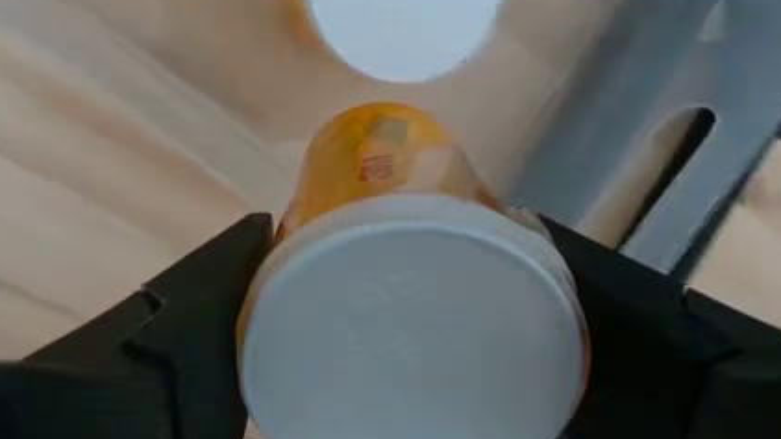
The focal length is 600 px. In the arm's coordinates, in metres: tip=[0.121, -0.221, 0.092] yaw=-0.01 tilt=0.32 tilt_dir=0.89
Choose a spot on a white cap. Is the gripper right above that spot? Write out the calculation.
White cap: pixel (408, 334)
Going straight down, the gripper lands at: (403, 234)
Gap right in the image ~ -0.010 m
Gap up in the image ~ -0.001 m
Image right, in the arm's axes = (cos(yaw), sin(yaw)) = (cos(-0.01), sin(-0.01)) = (1.000, -0.010)
Image up, in the arm's axes = (-sin(yaw), cos(yaw)) = (0.010, 1.000)
Move = gap right * image right + gap up * image up = -0.010 * (1.000, -0.010) + (-0.001) * (0.010, 1.000) = (-0.010, -0.001) m
New position = tip + move = (0.121, -0.221) + (-0.010, -0.001) = (0.111, -0.222) m
Distance to move = sqrt((-0.010)**2 + (-0.001)**2) = 0.010 m
Lined up (within 0.02 m)? 0.010 < 0.02, so yes
